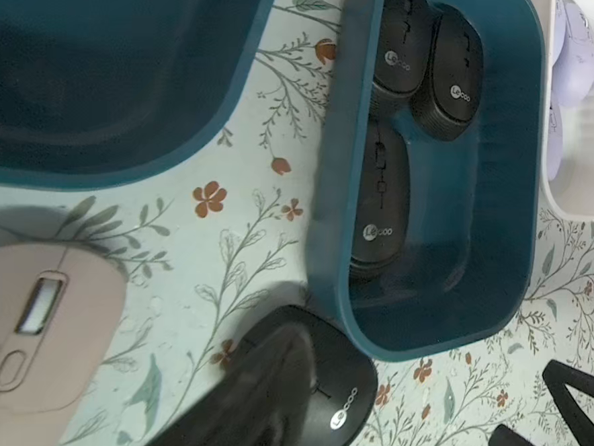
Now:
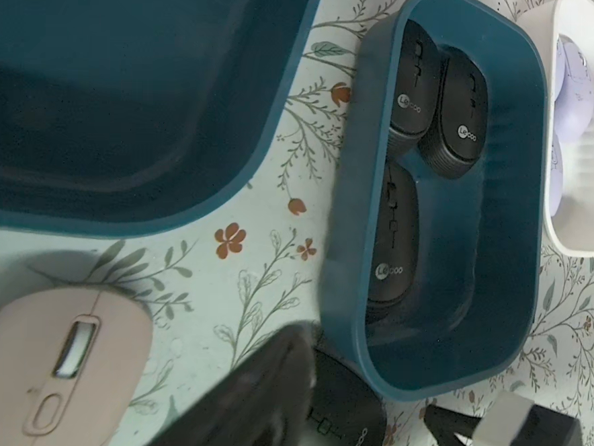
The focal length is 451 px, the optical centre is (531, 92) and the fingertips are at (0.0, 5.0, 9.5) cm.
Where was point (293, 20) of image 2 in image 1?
out of view
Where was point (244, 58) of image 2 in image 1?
[216, 10]
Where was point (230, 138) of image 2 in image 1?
[198, 91]
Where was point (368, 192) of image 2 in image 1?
[350, 151]
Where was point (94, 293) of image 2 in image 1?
[61, 250]
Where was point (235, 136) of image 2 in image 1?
[204, 88]
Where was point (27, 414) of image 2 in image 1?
out of view
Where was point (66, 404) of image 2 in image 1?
[32, 361]
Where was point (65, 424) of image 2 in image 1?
[31, 381]
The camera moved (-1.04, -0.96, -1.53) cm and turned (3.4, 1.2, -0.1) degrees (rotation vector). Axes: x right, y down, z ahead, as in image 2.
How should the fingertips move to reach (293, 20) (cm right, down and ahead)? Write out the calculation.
Same point in image 1: out of view, so can't triangulate
Estimated depth ≈ 24.0 cm
Right of the camera ≈ -12.6 cm
Down from the camera ≈ -3.6 cm
From the fingertips = (right, down, depth) - fingertips = (-12.6, -3.6, 24.0) - (0.0, 5.0, 9.5) = (-12.6, -8.6, 14.5) cm
If I closed now, would that point be between the fingertips? no
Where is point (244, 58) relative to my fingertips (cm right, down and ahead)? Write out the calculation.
Same point in image 1: (216, 10)
Lens distortion: small
Without the rotation = (216, 10) rotated by (-3.4, -1.2, 0.1) degrees = (205, 36)
Parallax in x = 205 - 244 = -39 px
Pixels from centre = 205 - 531 = -326 px
Depth = (focal length · move right - pixels from centre · move ahead) / parallax = (451 · (-1.04) - (-326) · (-1.53)) / (-39) = (-469.04 - 498.78) / (-39) = -967.82 / (-39) = 24.8 cm
Right of the camera ≈ -15.7 cm
Down from the camera ≈ -1.7 cm
From the fingertips = (right, down, depth) - fingertips = (-15.7, -1.7, 24.8) - (0.0, 5.0, 9.5) = (-15.7, -6.7, 15.3) cm
If I closed now, would that point be between the fingertips? no
